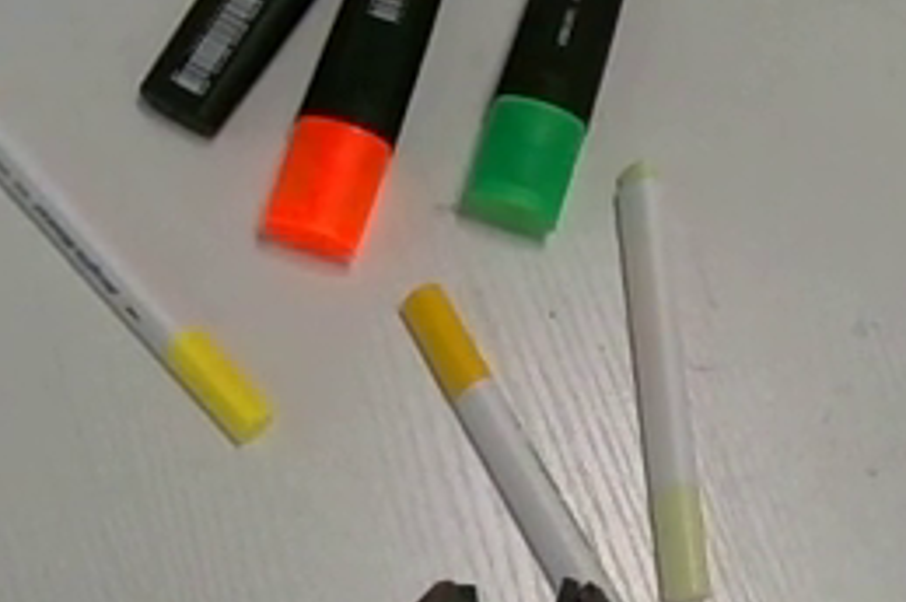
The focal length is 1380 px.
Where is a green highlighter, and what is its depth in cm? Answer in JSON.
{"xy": [561, 43], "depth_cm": 38.1}
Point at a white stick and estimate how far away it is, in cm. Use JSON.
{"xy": [655, 337], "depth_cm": 37.5}
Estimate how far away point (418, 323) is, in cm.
36.5
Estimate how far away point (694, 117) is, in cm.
39.8
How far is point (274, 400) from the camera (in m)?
0.36
